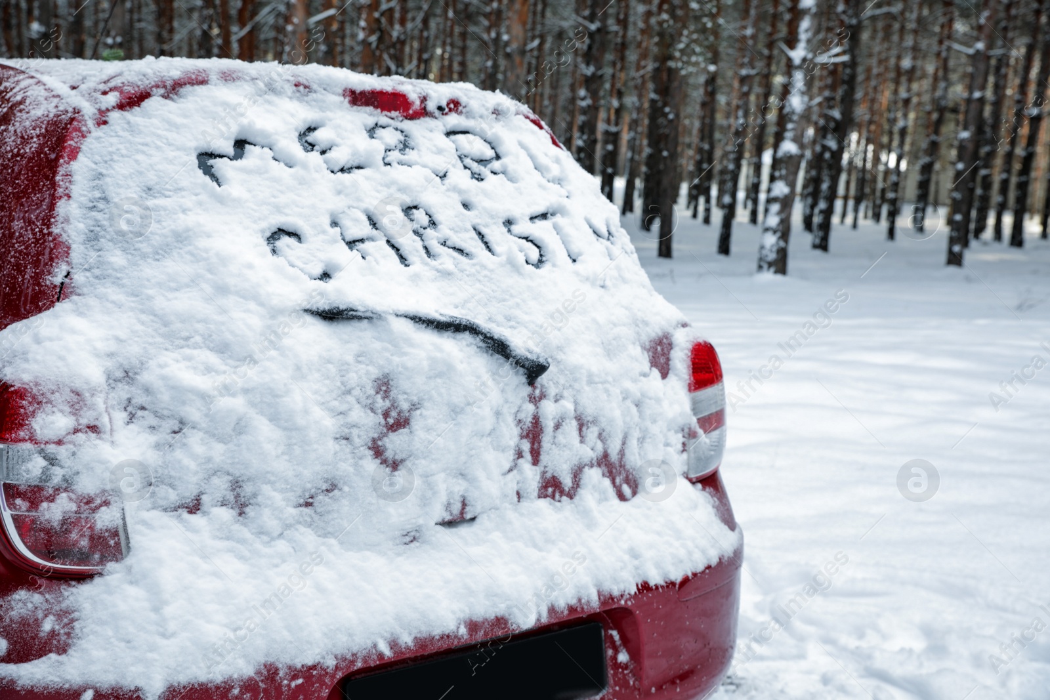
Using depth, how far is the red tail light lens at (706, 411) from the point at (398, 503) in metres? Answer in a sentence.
I'd say 0.93 meters.
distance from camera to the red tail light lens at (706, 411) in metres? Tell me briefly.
Roughly 2.71 meters.
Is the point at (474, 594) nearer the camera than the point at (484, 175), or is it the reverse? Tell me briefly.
Going with the point at (474, 594).
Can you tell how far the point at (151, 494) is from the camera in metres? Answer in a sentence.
The camera is 2.04 meters from the point at (151, 494).
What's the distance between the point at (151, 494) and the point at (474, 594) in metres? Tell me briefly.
Somewhere around 0.70 meters.
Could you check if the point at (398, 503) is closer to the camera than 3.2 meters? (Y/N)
Y
